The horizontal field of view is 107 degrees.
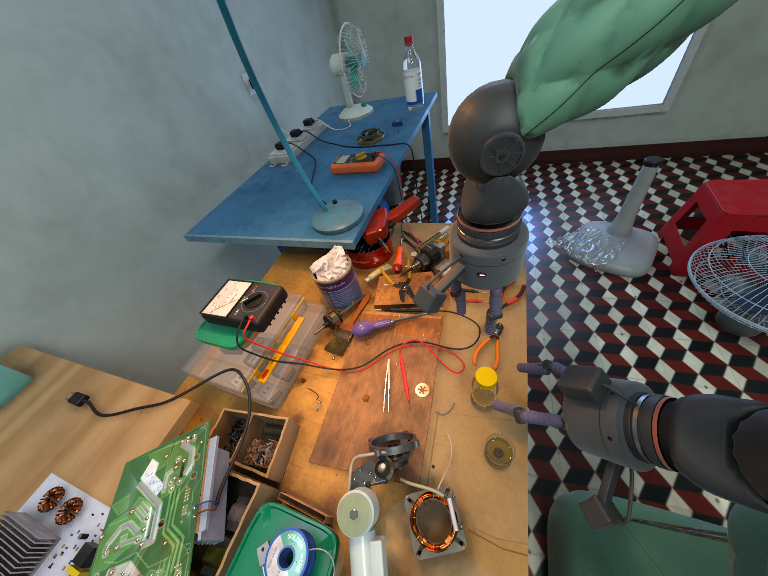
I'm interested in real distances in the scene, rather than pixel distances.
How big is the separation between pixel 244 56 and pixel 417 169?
2.17m

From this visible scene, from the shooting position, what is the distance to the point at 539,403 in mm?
1091

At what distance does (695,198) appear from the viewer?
129.9cm

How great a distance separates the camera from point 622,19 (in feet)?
0.52

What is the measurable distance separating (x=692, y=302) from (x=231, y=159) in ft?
6.98

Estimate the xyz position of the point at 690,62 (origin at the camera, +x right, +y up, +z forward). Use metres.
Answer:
(1.695, 1.247, 1.572)

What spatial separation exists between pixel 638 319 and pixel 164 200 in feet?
6.46

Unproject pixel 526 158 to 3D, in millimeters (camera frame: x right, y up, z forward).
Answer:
(110, 100, 219)

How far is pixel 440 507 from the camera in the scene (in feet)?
1.39

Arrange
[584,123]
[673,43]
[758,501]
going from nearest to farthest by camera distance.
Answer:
1. [673,43]
2. [758,501]
3. [584,123]

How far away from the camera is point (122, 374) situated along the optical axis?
3.178ft

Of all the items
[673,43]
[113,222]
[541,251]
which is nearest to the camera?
[673,43]

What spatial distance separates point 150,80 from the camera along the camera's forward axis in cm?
96.6

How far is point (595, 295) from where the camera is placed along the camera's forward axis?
1352 mm

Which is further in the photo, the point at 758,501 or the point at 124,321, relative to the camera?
the point at 124,321

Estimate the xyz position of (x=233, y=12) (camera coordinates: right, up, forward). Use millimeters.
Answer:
(-650, 1189, 1227)

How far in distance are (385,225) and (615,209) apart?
67.02 inches

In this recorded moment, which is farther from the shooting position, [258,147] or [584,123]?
[584,123]

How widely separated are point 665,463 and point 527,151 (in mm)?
286

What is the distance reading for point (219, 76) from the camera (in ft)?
3.92

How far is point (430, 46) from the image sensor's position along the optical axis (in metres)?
1.88

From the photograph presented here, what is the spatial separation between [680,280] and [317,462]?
1.73 meters

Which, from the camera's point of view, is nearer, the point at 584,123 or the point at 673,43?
the point at 673,43
